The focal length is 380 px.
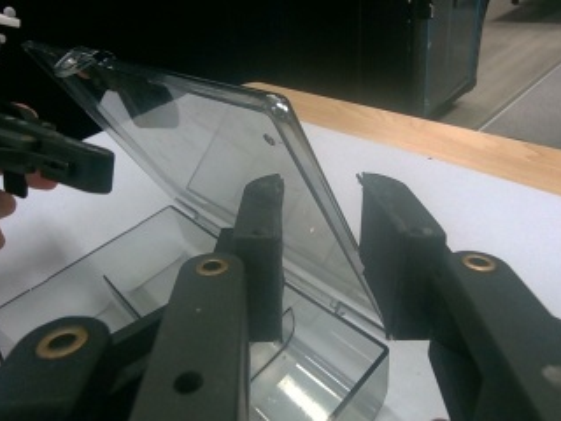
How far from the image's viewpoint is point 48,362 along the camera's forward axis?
52 mm

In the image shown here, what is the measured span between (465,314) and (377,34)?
1.43m

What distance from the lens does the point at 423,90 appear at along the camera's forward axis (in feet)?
4.85

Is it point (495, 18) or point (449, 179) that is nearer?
point (449, 179)

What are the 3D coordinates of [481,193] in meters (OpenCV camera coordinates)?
(0.155, -0.013, 0.288)

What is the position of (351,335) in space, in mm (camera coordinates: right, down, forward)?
(32, 57, 171)

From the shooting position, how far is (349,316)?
0.17 meters

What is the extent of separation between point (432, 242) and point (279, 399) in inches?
5.90

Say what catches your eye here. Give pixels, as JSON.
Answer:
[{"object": "raised lid", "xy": [214, 149]}]

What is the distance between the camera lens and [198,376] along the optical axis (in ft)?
0.15

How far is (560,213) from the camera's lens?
10.09 inches

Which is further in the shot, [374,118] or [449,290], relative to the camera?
[374,118]

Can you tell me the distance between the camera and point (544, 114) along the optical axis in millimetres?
1653

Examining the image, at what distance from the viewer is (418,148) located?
396mm

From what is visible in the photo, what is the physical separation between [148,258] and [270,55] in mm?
936

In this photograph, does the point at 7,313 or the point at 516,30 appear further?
the point at 516,30

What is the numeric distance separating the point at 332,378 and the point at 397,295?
136 mm

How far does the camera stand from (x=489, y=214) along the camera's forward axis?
26.8 centimetres
